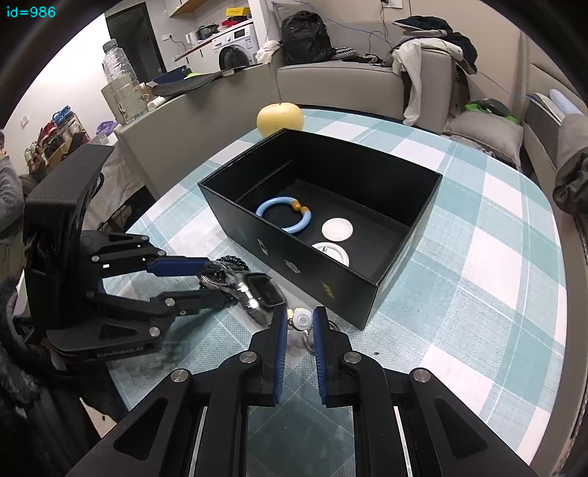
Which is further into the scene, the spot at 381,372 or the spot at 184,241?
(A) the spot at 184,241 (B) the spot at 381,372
(A) the spot at 184,241
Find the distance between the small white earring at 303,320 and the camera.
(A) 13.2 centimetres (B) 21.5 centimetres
(A) 13.2 centimetres
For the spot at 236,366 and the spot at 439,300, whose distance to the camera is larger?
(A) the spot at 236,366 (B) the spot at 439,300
(B) the spot at 439,300
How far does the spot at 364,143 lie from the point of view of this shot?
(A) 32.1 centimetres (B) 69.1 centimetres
(A) 32.1 centimetres
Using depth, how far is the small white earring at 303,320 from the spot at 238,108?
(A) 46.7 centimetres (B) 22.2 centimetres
(A) 46.7 centimetres
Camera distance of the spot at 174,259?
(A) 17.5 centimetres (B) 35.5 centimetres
(A) 17.5 centimetres
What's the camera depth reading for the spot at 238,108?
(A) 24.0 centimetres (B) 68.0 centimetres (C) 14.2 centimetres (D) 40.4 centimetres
(D) 40.4 centimetres
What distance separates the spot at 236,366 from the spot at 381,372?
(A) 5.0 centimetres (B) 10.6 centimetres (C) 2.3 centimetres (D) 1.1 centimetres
(A) 5.0 centimetres
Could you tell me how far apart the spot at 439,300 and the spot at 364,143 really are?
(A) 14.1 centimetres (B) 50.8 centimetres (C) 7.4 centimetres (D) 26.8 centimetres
(D) 26.8 centimetres
